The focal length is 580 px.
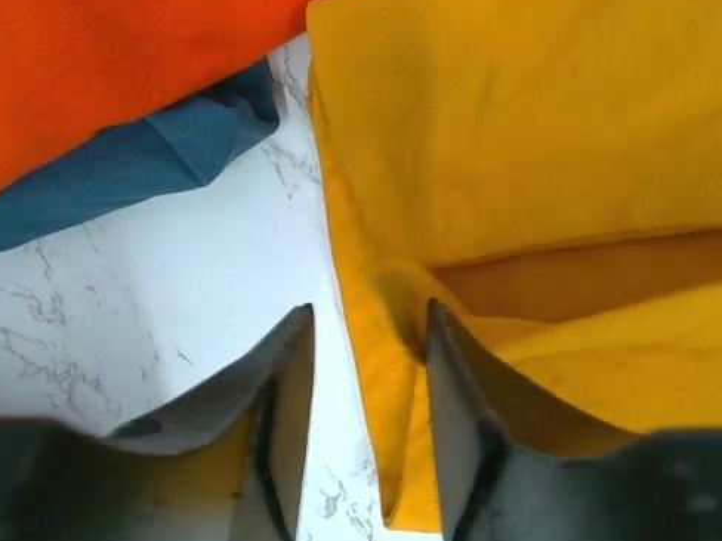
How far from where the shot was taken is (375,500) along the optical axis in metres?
0.229

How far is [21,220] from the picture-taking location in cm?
19.6

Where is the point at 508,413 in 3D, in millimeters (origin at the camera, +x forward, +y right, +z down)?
(81, 20, 20)

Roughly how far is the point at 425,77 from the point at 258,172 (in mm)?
72

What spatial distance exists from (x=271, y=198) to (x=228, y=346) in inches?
2.43

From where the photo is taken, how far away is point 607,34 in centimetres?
14.1

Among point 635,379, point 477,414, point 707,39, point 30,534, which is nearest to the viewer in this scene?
point 30,534

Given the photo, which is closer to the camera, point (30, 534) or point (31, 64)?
point (30, 534)

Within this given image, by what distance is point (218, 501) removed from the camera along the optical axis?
0.208ft

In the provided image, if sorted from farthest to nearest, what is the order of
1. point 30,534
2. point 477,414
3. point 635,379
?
point 635,379 > point 477,414 > point 30,534

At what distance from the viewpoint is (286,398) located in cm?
10.5

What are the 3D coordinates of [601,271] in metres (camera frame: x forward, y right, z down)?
(0.164, 0.069, 0.000)

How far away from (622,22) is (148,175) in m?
0.142

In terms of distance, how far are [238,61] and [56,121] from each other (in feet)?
0.171

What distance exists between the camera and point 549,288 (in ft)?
0.544

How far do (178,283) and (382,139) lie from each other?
4.10 inches

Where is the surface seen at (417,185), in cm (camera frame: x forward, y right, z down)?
(16.4, 1.6, -2.4)

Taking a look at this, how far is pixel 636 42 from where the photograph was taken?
141 mm

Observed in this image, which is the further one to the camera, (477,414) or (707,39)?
(707,39)

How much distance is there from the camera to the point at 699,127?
0.148 m

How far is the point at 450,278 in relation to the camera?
6.77 inches

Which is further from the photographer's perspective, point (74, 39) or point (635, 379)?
point (635, 379)

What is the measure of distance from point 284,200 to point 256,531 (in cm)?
13.2
